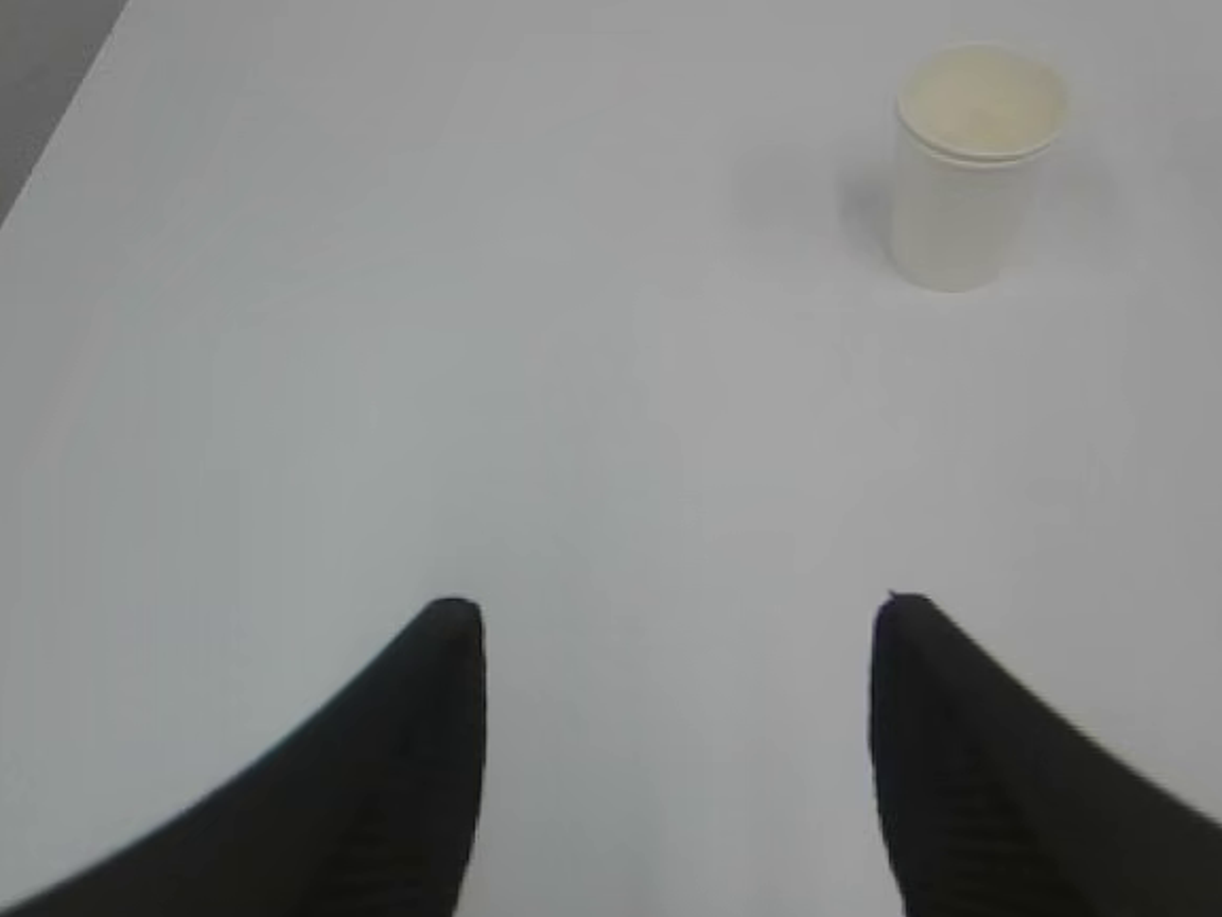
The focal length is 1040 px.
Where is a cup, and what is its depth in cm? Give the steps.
Pixel: (983, 107)
Edges: (899, 140), (1032, 194)
Size in the image = √((1032 - 899)² + (194 - 140)²) = 144 px
True size ≈ 5.9 cm
Distance = focal length · true size / size in the image = 1040 · 5.9 / 144 = 42.6 cm
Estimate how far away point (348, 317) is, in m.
0.477
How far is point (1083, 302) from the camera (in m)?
0.460
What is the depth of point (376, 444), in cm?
43.2
